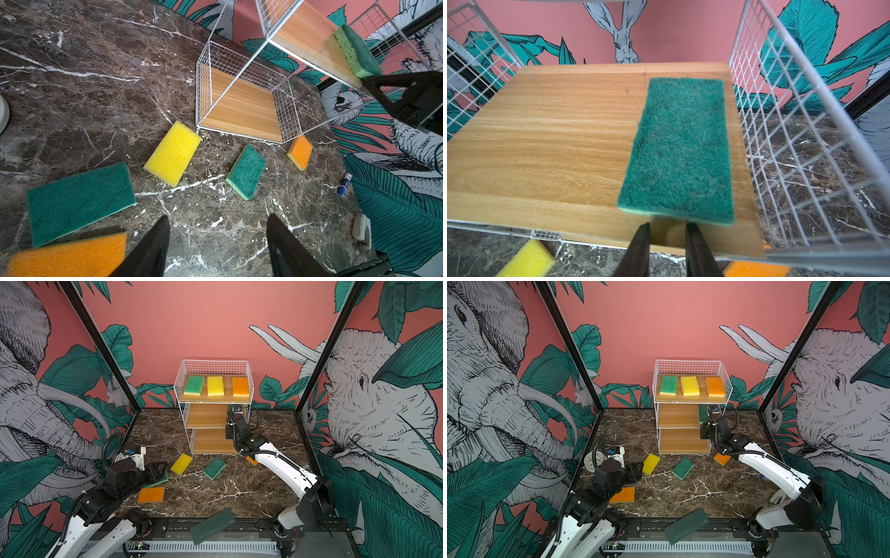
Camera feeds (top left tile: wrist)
Q: Is the dark green sponge @ (79,201) positioned less than 20 cm from the arm's fingertips? Reply YES or NO.
A: NO
